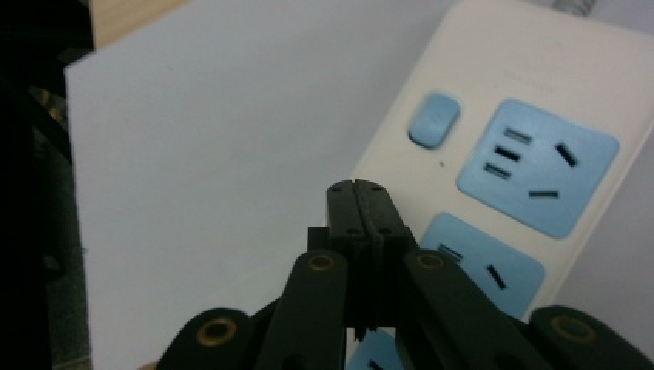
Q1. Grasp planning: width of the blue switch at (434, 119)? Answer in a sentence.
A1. The span of the blue switch at (434, 119) from edge to edge is 12 mm.

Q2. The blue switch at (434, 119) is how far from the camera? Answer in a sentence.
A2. The distance between the lens and the blue switch at (434, 119) is 110 mm.

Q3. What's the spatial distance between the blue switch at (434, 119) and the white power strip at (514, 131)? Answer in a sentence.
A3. The distance separating the blue switch at (434, 119) and the white power strip at (514, 131) is roughly 24 mm.

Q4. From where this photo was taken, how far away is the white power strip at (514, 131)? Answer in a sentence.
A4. Relative to the camera, the white power strip at (514, 131) sits at a depth of 103 mm.

